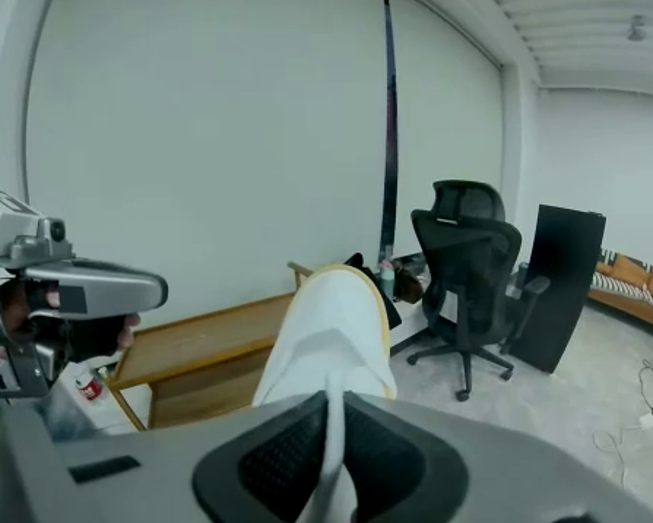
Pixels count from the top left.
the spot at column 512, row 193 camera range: 76.5 inches
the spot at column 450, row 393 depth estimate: 40.6 inches
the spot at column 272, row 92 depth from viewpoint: 33.9 inches
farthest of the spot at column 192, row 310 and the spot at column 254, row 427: the spot at column 192, row 310
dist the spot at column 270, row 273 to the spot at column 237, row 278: 6.5 inches
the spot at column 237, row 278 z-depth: 38.9 inches
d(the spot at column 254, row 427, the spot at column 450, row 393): 55.2 inches
